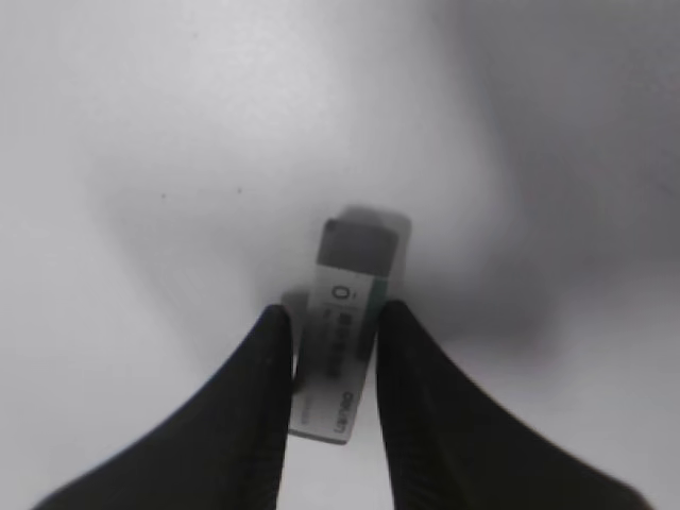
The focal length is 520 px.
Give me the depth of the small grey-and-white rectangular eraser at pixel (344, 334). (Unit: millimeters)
110
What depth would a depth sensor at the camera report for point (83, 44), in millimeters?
102
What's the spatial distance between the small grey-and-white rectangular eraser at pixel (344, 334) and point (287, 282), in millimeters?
20
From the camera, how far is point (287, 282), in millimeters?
120
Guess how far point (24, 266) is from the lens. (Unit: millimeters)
123
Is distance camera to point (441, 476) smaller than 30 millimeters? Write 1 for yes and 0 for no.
0
